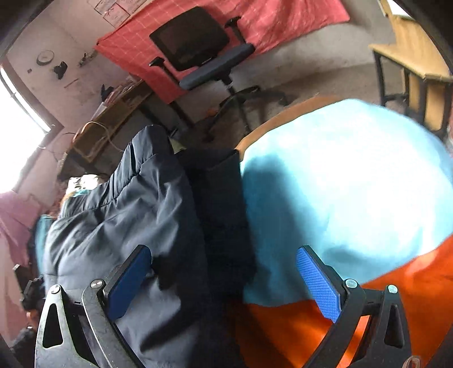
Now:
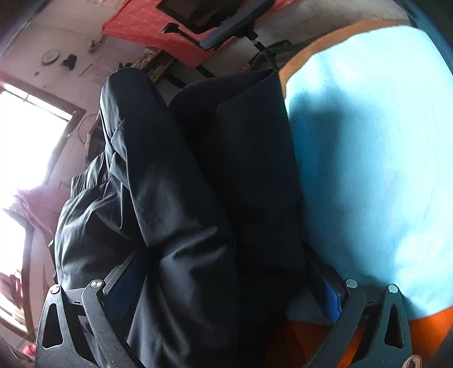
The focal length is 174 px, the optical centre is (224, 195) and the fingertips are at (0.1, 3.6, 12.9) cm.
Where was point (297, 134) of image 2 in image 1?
[247, 184]
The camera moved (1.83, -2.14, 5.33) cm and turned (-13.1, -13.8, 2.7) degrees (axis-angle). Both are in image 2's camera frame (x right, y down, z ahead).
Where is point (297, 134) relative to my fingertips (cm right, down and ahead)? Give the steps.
Match in image 1: (247, 184)
Lens distortion: too large to triangulate
Estimated depth ≈ 11.6 cm
Right of the camera ≈ 5.5 cm
Down from the camera ≈ -4.6 cm
Offset = (right, down, depth) − fingertips = (5.5, -4.6, 11.6) − (0.1, 3.6, 12.9) = (5.4, -8.2, -1.3) cm
Between the fingers? no
